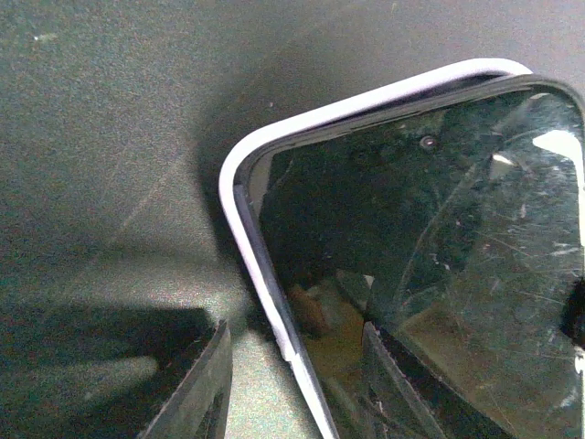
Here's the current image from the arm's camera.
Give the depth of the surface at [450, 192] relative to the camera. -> Roughly 10.2cm from the viewpoint.
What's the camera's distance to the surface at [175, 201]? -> 8.6cm or so.
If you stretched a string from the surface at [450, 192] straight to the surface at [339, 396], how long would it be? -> Roughly 7.0cm in a straight line.
